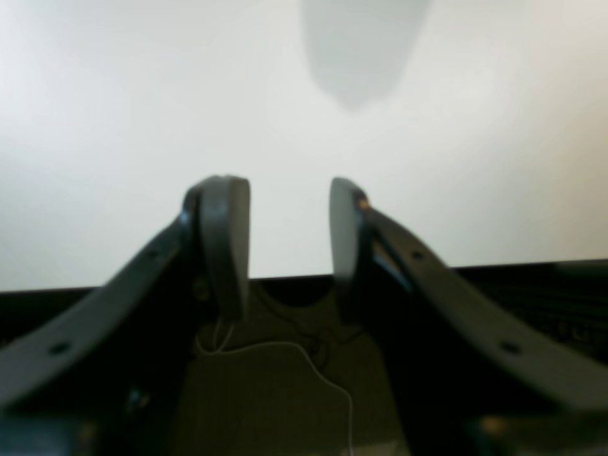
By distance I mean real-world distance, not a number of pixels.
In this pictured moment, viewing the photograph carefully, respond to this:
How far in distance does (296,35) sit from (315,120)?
5.3 centimetres

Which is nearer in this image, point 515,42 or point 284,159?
point 284,159

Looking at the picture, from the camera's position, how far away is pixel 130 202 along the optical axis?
17.8 centimetres

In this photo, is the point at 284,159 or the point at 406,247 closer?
the point at 406,247

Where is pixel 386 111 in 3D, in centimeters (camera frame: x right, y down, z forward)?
(5.1, -7.3, 22.0)

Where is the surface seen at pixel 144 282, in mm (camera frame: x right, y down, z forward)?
(-33, 11, 70)

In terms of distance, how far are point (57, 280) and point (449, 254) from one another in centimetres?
22.1

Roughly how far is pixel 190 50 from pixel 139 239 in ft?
0.357

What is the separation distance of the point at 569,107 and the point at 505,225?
107 mm

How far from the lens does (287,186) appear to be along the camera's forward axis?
0.200 m

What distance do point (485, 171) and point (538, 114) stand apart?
0.063 metres

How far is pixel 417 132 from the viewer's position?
8.84 inches

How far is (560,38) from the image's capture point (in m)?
0.263

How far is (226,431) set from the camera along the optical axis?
0.863m

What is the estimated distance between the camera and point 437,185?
0.224 m

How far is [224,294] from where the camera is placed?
0.090m

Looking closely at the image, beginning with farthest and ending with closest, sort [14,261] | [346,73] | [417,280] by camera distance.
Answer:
[346,73] > [14,261] > [417,280]

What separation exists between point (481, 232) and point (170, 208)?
192 millimetres

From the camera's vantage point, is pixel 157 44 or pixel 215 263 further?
pixel 157 44

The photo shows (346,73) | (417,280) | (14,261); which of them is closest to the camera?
(417,280)

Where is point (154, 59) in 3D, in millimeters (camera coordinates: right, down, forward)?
(-82, -92, 186)

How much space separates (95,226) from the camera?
17.3 centimetres

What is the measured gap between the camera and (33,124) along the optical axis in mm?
168
